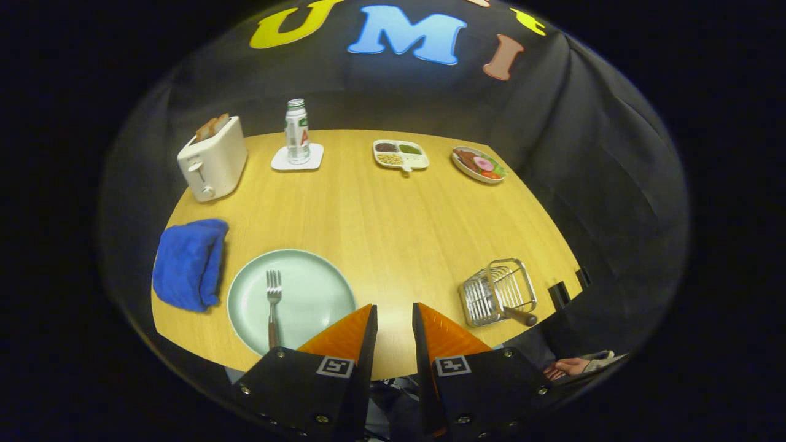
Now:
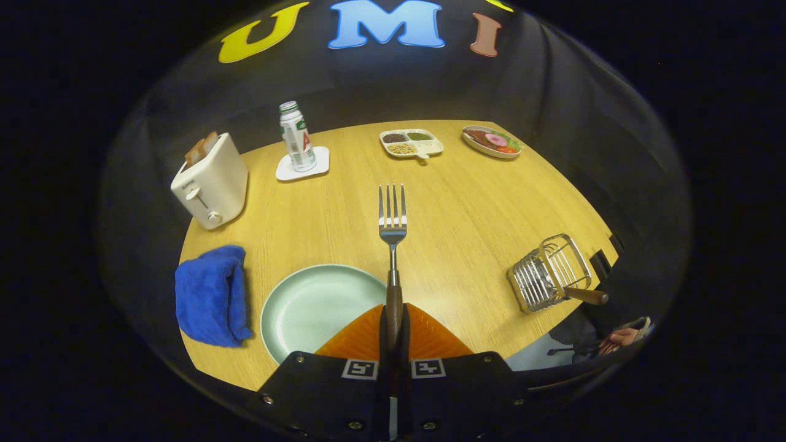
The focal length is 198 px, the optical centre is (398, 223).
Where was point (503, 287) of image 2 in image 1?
[453, 299]
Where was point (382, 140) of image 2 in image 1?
[374, 147]
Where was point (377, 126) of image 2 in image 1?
[373, 133]
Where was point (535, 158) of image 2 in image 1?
[518, 186]
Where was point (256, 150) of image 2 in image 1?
[260, 136]
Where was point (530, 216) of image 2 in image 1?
[495, 238]
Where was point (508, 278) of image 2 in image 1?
[458, 291]
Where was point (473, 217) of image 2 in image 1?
[438, 230]
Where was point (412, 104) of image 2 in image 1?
[413, 118]
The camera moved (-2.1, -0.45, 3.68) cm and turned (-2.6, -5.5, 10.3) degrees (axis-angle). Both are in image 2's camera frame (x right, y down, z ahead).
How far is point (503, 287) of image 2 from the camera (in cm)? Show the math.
In image 1: (453, 299)
Lens distortion: too large to triangulate
Depth by eye ~ 26.3 cm
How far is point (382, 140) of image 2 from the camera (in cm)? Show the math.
In image 1: (374, 147)
Lens distortion: too large to triangulate
Depth by eye ~ 50.9 cm
